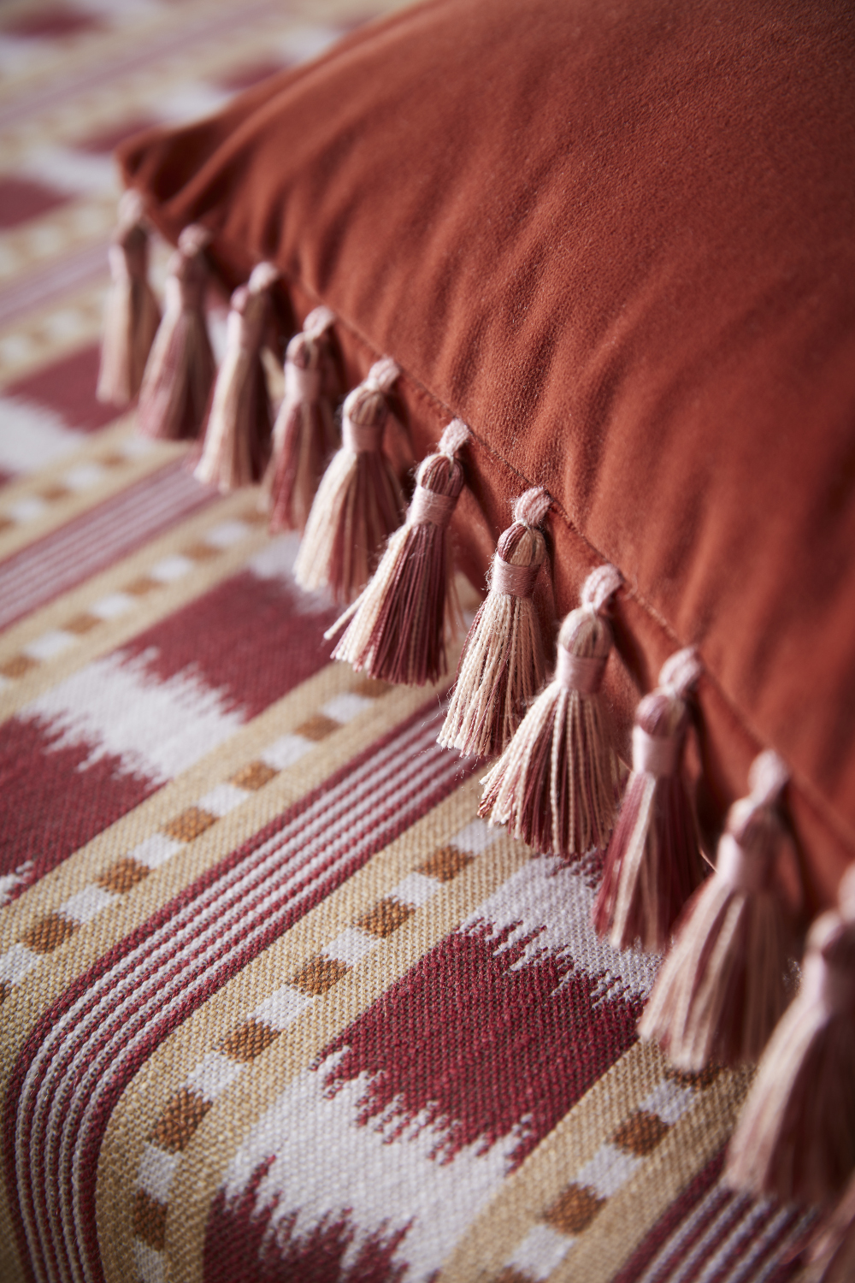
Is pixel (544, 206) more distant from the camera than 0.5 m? No.
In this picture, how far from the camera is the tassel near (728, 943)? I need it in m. About 0.270 m.
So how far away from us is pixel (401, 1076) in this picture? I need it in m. About 0.309 m.
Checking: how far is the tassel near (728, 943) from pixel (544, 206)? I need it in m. About 0.140 m.
